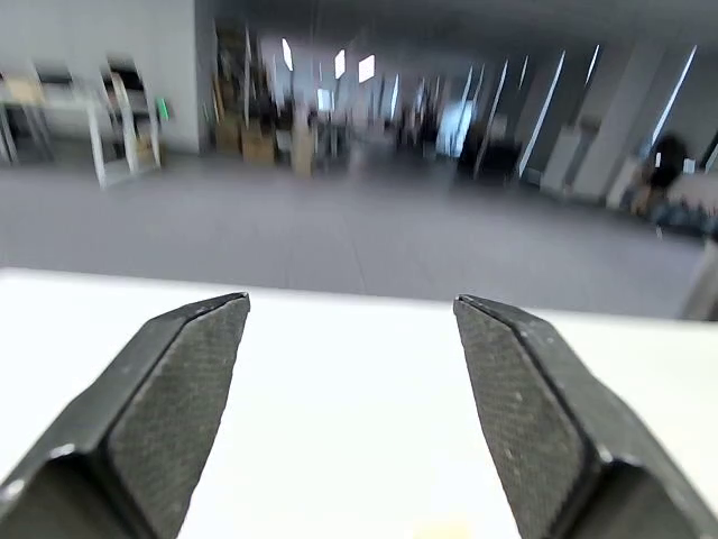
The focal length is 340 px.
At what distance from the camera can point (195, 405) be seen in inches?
2.81

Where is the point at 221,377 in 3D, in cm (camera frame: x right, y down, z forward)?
(-3.4, 2.2, 8.4)

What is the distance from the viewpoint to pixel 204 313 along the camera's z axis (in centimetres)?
7.5

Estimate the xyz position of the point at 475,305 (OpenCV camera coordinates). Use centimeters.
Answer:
(3.0, 0.5, 8.6)

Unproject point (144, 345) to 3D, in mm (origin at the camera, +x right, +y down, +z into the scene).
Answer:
(-41, 11, 65)

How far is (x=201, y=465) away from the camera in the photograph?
75 mm

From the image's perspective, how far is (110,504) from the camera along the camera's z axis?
2.47 inches

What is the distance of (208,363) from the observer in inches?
2.98

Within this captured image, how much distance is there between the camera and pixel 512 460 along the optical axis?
0.068 m

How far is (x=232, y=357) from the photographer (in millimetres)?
91

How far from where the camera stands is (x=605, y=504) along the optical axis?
0.208 feet

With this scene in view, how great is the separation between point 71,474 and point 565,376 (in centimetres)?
8.9

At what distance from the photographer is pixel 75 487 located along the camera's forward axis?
0.198 feet
